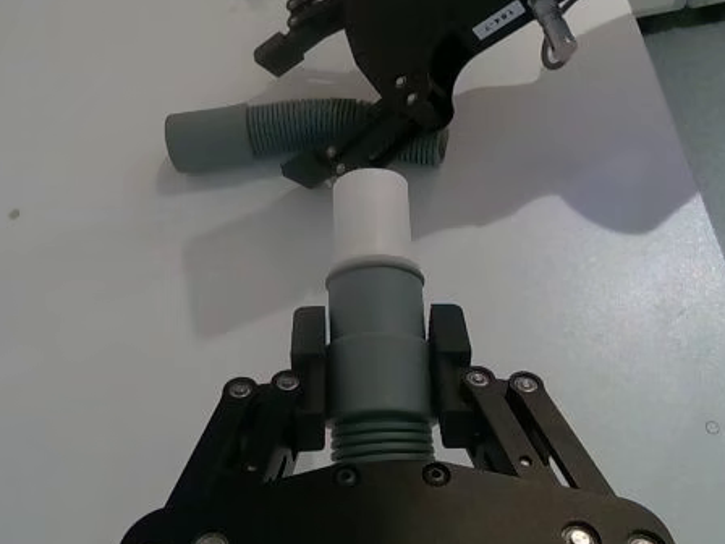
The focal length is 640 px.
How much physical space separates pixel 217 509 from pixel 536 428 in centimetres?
7.1

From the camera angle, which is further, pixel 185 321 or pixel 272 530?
pixel 185 321

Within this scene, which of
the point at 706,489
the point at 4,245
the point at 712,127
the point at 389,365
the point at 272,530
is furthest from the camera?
the point at 712,127

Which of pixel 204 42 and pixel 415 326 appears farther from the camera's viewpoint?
pixel 204 42

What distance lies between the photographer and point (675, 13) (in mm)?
1181

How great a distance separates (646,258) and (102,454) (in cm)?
22.2

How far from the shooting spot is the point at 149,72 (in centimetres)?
31.8

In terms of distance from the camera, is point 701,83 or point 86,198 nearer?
point 86,198

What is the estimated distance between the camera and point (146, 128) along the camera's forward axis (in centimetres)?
30.1

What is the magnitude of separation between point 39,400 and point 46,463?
25 millimetres

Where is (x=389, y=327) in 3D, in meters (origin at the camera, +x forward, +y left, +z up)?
(0.160, -0.007, -0.014)

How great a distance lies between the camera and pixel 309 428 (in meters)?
0.150

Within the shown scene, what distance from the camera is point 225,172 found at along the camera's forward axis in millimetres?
286

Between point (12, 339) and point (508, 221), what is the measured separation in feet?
0.682

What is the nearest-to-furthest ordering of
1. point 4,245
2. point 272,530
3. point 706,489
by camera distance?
point 272,530 < point 706,489 < point 4,245

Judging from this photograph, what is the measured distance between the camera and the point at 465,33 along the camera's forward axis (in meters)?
0.236

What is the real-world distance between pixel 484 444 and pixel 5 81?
0.306 meters

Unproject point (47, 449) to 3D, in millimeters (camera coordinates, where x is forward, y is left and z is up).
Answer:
(230, 115, -64)

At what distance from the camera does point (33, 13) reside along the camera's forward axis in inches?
13.51

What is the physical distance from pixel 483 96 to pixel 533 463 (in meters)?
0.211

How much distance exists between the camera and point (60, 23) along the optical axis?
33.9 cm

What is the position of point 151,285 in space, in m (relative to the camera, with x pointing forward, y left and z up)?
(0.262, 0.087, -0.006)

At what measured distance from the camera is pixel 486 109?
0.296m
